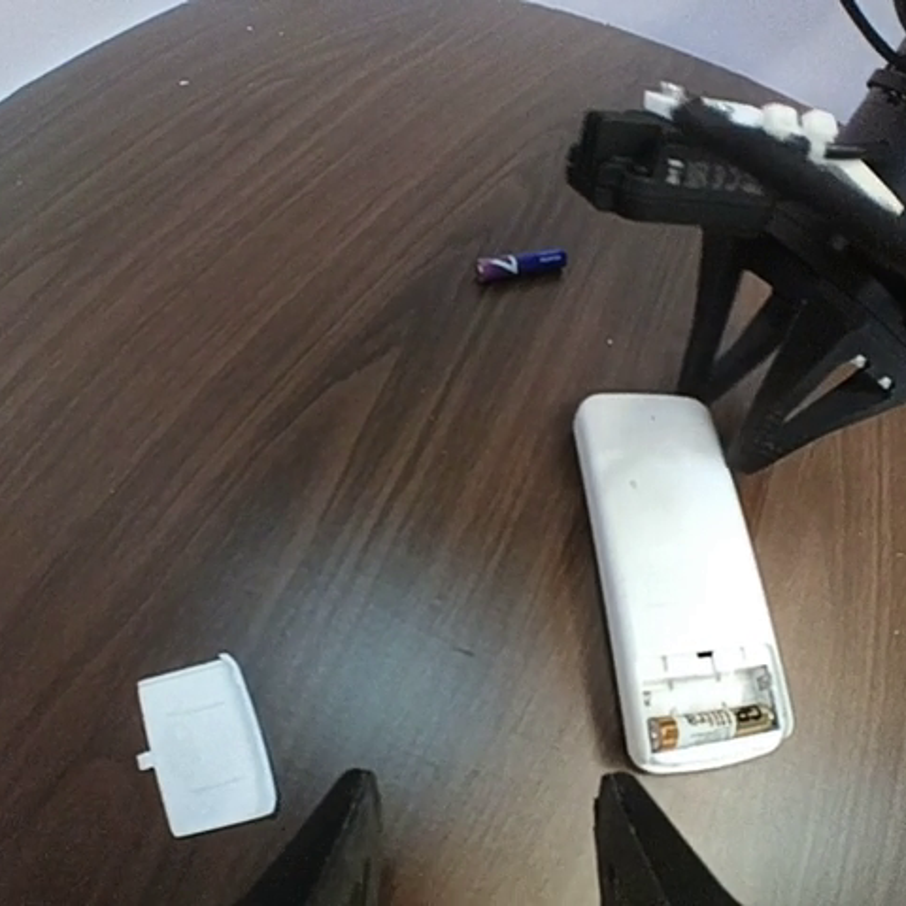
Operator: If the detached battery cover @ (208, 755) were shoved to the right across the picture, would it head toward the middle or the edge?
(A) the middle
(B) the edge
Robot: A
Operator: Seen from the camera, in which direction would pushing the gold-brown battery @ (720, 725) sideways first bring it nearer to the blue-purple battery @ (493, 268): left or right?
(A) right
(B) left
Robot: B
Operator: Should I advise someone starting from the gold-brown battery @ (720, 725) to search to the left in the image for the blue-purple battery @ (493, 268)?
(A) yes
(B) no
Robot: A
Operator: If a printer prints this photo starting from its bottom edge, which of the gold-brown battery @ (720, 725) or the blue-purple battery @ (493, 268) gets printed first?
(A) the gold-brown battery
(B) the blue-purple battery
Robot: A
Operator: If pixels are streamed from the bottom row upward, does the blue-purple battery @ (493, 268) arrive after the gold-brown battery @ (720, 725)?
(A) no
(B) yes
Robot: B
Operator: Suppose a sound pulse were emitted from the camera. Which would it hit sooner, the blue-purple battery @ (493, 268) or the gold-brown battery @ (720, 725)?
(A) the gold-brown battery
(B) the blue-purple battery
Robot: A
